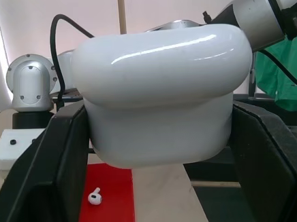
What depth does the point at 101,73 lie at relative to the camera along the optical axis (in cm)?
7.4

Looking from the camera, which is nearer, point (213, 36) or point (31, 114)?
point (213, 36)

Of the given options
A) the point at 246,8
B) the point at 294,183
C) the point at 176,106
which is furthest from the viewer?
the point at 246,8

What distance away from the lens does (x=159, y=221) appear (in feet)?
1.01

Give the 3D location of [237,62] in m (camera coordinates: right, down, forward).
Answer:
(0.025, -0.014, 0.076)

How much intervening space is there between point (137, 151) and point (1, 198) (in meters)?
0.04

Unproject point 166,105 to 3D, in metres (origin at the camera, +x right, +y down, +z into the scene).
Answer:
(0.006, -0.002, 0.085)

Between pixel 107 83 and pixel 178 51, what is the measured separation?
0.87 inches

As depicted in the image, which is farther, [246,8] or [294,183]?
[246,8]

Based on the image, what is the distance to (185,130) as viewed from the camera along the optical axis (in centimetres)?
9.1

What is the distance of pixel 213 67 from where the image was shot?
75mm

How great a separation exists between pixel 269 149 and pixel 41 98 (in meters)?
0.29

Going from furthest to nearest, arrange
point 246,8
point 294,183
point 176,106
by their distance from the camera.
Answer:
point 246,8 > point 176,106 > point 294,183

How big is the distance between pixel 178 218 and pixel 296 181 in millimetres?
271

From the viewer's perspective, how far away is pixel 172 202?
0.34 meters

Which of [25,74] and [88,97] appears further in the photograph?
[25,74]

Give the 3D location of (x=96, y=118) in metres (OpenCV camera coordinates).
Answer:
(-0.018, 0.002, 0.089)

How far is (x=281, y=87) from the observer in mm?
790

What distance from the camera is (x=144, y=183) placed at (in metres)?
0.37

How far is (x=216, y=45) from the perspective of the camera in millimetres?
76

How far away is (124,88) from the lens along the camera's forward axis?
75 mm

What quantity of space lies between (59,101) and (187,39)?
276 millimetres

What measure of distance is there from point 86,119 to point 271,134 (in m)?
0.06
